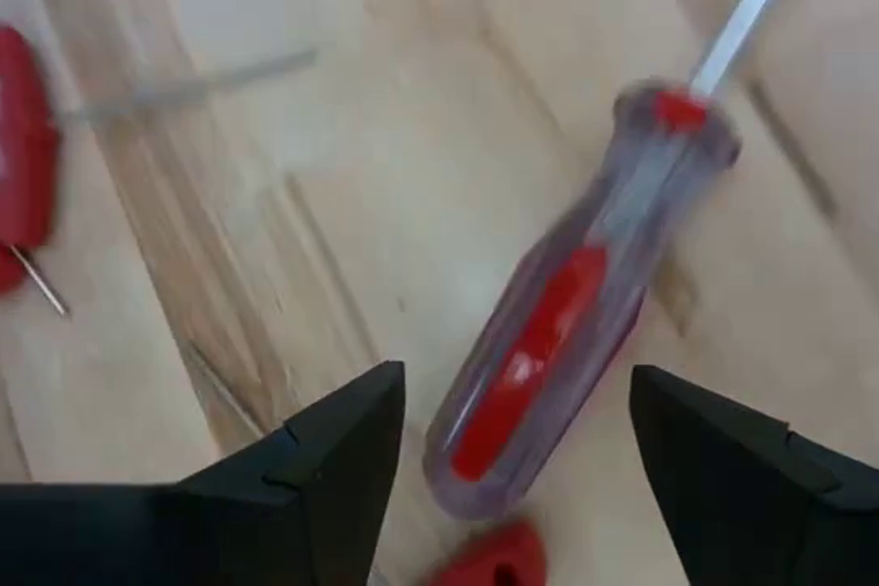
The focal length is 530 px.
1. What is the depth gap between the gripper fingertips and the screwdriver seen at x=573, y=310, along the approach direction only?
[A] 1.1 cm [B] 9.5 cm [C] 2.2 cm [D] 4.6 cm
A
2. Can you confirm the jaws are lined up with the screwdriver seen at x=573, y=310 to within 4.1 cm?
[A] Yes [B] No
A
